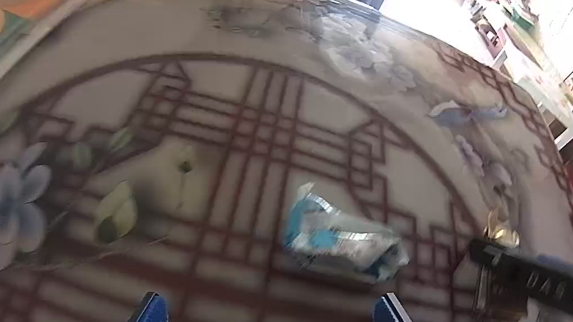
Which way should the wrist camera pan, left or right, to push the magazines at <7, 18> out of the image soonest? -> right
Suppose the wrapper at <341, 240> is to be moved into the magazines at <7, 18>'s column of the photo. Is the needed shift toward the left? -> yes
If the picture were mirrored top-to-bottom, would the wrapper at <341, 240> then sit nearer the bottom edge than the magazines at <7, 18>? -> no
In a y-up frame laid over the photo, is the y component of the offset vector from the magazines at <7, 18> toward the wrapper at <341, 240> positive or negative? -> negative
